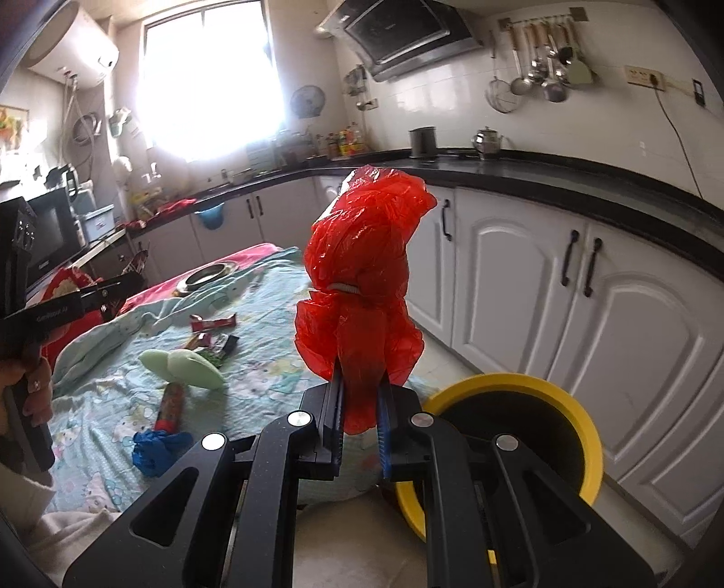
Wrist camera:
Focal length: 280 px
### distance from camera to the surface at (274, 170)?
74.3 in

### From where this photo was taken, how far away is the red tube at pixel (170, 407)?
11.5 in

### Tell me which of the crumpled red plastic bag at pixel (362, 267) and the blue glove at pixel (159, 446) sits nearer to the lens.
the crumpled red plastic bag

